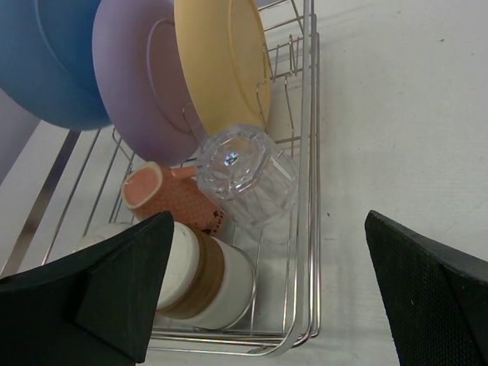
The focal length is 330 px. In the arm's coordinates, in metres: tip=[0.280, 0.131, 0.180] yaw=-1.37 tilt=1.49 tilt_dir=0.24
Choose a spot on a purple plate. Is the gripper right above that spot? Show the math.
Purple plate: at (136, 58)
Spot straight below the gripper: (355, 295)
Gap right in the picture ≈ -0.128 m
Gap up in the picture ≈ 0.177 m
Picture right, in the arm's axes = (cos(yaw), sin(yaw)) = (cos(-1.37), sin(-1.37)) = (0.199, -0.980)
Picture up, in the arm's axes = (-sin(yaw), cos(yaw)) = (0.980, 0.199)
Move = gap right × picture right + gap up × picture up = -0.128 × (0.199, -0.980) + 0.177 × (0.980, 0.199) = (0.148, 0.161) m
New position = tip + move = (0.280, 0.131) + (0.148, 0.161) = (0.428, 0.292) m
Distance to move = √(0.148² + 0.161²) = 0.219 m
Lined up (within 0.02 m)? 0.219 ≥ 0.02, so no
